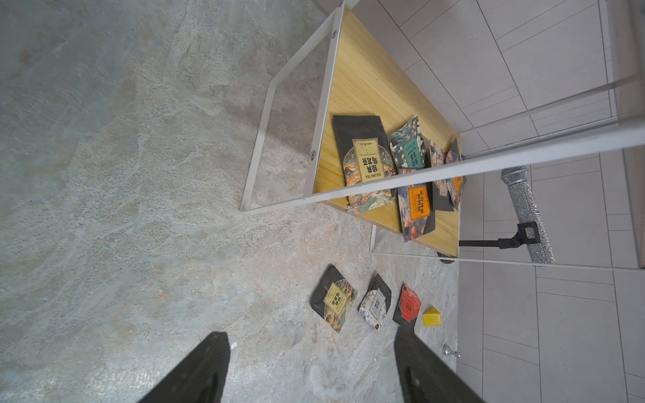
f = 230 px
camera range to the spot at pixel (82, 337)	8in
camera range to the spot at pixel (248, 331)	12in
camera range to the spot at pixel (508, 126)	25in
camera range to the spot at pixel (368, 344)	17in
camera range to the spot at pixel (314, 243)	15in
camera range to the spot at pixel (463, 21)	18in
